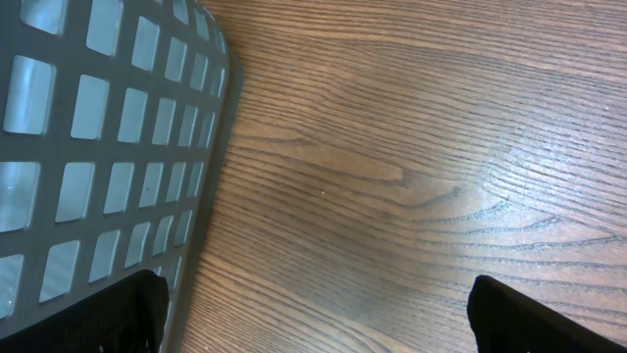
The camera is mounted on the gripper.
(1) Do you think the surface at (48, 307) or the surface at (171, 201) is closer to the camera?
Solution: The surface at (48, 307), by the look of it.
